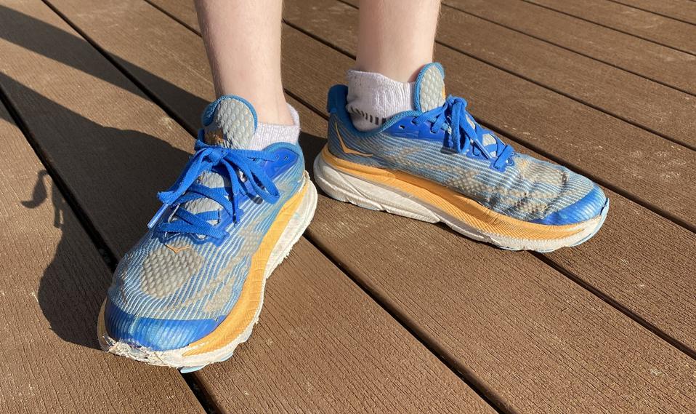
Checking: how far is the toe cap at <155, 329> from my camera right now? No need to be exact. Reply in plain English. Measured from the camera, the toe cap at <155, 329> is 26 in away.
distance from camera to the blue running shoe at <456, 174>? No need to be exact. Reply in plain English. Along the camera's viewing axis, the blue running shoe at <456, 174> is 31 in out.
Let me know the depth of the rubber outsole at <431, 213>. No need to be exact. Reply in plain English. From where the picture was taken, the rubber outsole at <431, 213> is about 33 in away.
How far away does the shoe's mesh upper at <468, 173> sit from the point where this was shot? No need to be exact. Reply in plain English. The shoe's mesh upper at <468, 173> appears at a camera distance of 31 in.
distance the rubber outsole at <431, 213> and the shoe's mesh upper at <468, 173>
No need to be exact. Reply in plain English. Straight-line distance, the rubber outsole at <431, 213> to the shoe's mesh upper at <468, 173>: 2 in.
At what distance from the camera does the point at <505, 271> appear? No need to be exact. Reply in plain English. From the viewpoint of this photo, the point at <505, 271> is 31 in away.
